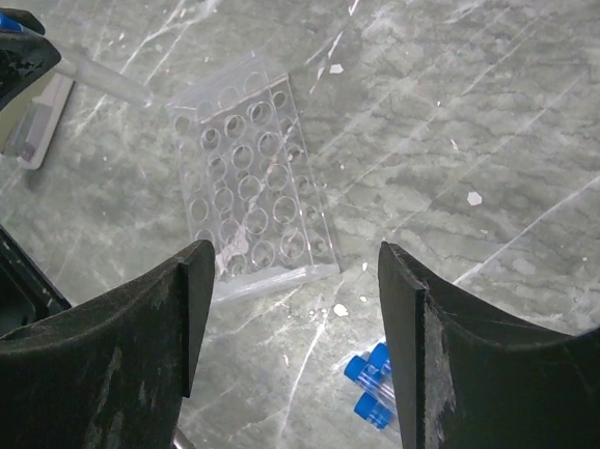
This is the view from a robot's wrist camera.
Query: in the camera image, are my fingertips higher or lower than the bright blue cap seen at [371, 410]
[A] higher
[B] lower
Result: [A] higher
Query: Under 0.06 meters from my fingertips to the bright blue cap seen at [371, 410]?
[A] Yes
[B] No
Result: [B] No
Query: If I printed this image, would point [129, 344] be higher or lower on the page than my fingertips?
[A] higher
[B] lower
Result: [B] lower
